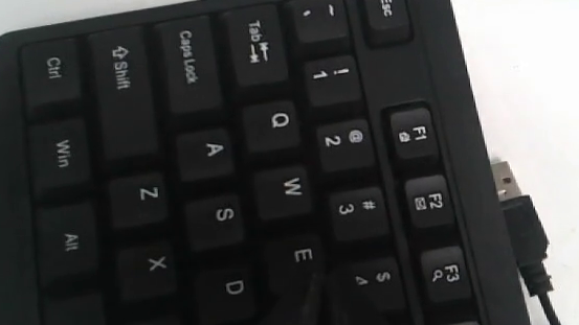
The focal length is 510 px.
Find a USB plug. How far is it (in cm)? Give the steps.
Location: (512, 189)
Edges: (506, 162), (544, 292)
Size in pixels = √((544 - 506)² + (292 - 162)²) = 135 px
Real size ≈ 4.1 cm
Distance = focal length × real size / size in pixels = 510 × 4.1 / 135 = 15.5 cm
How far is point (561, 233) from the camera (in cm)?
16.1
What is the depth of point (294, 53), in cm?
14.5
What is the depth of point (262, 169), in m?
0.140
